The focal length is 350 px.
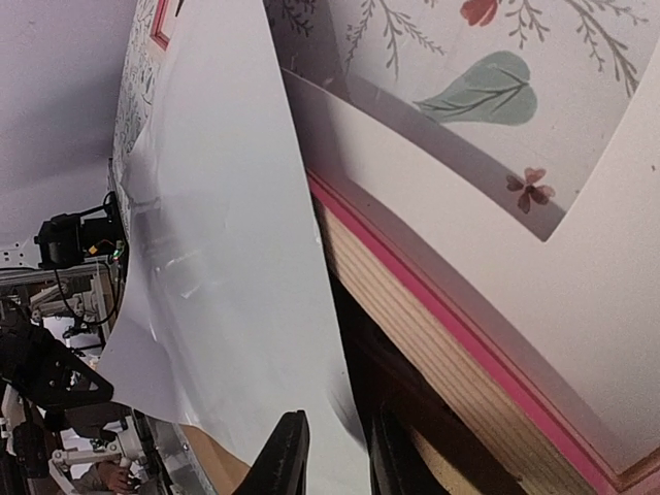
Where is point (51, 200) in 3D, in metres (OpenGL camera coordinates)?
(-0.642, 0.103, -0.622)

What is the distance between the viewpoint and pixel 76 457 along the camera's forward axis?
770 mm

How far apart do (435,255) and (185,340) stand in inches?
9.51

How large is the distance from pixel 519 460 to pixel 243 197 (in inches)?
5.38

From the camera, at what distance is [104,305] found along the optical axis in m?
0.753

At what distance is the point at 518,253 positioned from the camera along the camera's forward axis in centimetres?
6.8

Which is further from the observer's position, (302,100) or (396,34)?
(302,100)

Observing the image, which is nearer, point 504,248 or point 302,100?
point 504,248

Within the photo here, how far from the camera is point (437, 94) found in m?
0.086

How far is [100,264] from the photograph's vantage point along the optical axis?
2.594 feet

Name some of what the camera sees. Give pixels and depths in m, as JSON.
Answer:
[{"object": "white mat", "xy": [578, 300], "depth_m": 0.058}]

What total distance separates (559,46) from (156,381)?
15.09 inches

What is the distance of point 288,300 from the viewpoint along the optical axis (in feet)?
0.427

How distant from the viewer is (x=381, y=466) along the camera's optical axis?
64 mm

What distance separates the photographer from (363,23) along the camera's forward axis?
0.101 m

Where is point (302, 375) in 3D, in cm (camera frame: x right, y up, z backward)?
(-1.1, -5.1, -13.2)

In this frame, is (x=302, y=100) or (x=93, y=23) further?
(x=93, y=23)

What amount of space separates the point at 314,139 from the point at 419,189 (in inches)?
1.75
